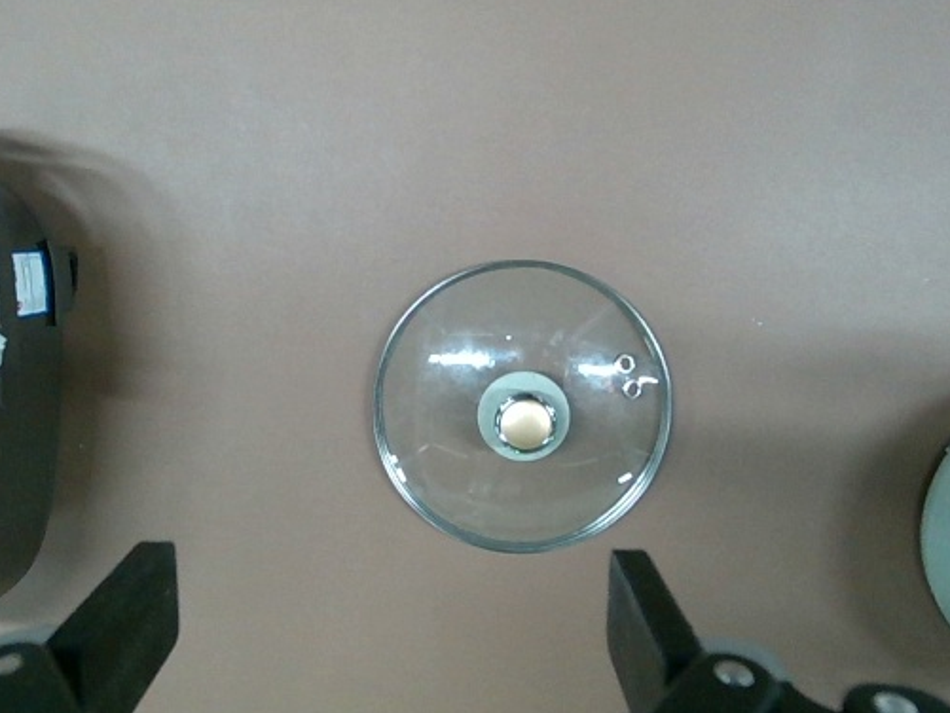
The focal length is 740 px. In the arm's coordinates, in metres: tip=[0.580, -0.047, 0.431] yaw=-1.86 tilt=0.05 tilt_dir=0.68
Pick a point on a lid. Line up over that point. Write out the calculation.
Lid: at (524, 380)
Spot straight below the gripper: (452, 358)
Gap right in the picture ≈ 0.055 m
Gap up in the picture ≈ -0.014 m
Picture right, in the arm's axes = (cos(yaw), sin(yaw)) = (cos(-1.86), sin(-1.86)) = (-0.285, -0.958)
Picture up, in the arm's axes = (-sin(yaw), cos(yaw)) = (0.958, -0.285)
Move = gap right * picture right + gap up * picture up = 0.055 * (-0.285, -0.958) + (-0.014) * (0.958, -0.285) = (-0.029, -0.049) m
New position = tip + move = (0.580, -0.047) + (-0.029, -0.049) = (0.551, -0.096) m
Length of the move = sqrt((-0.029)^2 + (-0.049)^2) = 0.057 m
Lined up before moving (within 0.02 m)? 0.057 >= 0.02, so no
